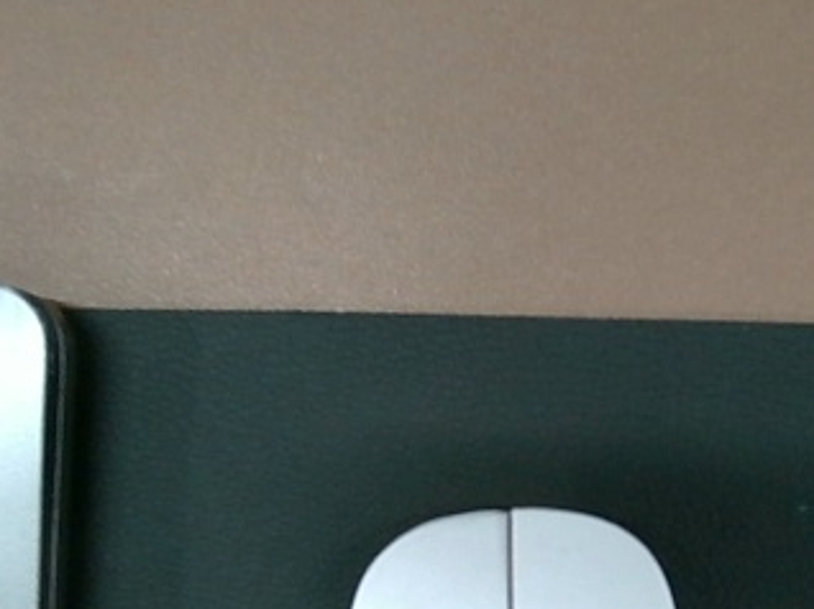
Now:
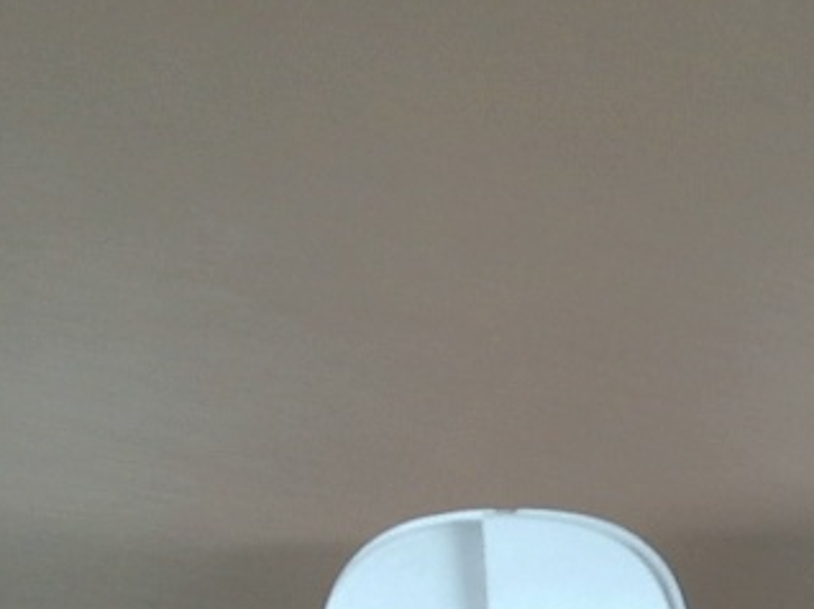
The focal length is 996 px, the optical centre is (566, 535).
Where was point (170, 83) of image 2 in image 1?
out of view
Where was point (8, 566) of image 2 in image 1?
out of view
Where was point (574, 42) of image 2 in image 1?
out of view
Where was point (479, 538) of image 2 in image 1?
moved
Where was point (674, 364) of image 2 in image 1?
out of view
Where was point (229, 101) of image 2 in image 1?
out of view
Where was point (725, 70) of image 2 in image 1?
out of view
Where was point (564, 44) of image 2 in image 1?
out of view
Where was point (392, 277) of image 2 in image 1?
out of view
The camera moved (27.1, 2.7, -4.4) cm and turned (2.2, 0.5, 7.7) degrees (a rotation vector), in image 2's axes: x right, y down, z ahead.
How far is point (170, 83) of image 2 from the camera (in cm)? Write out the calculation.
Match in image 1: out of view, so can't triangulate
Estimated depth ≈ 22.7 cm
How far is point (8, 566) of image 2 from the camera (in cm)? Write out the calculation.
Match in image 1: out of view, so can't triangulate
Estimated depth ≈ 23.1 cm
